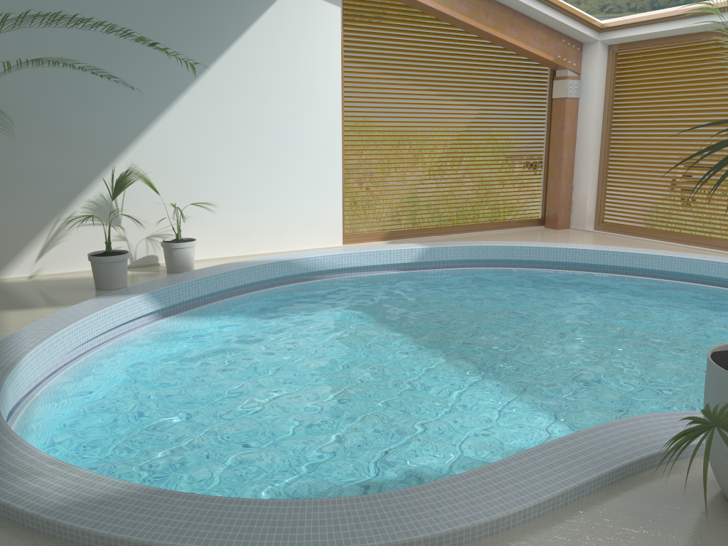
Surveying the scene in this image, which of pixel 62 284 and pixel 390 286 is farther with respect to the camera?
pixel 390 286

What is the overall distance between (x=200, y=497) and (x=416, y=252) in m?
6.28

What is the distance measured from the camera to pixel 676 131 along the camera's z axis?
9609 mm

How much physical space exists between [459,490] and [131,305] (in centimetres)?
422

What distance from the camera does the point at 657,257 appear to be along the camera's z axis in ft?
26.9

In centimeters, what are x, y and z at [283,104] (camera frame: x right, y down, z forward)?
(-106, -222, 832)

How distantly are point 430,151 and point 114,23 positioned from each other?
1003cm

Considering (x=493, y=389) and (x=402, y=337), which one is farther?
(x=402, y=337)

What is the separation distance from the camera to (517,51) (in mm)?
9927

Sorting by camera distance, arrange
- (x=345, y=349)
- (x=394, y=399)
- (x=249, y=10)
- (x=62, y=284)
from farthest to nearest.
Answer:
(x=249, y=10)
(x=62, y=284)
(x=345, y=349)
(x=394, y=399)

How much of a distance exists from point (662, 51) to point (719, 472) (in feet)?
28.3

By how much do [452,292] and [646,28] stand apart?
5224mm

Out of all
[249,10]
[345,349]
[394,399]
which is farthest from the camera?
[249,10]

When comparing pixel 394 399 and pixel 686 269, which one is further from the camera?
pixel 686 269

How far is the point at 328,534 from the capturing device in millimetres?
2455

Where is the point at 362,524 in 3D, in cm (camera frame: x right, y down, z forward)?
(0, 101, 252)

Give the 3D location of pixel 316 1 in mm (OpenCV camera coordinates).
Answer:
(-630, -3568, 8272)

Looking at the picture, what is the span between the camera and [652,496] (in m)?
2.86

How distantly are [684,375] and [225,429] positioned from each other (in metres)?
3.56

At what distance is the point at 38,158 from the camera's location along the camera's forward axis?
277 inches

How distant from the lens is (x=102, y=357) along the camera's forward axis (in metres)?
5.37

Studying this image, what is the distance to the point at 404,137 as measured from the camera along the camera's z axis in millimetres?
16160

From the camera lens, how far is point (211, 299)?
7.18 meters
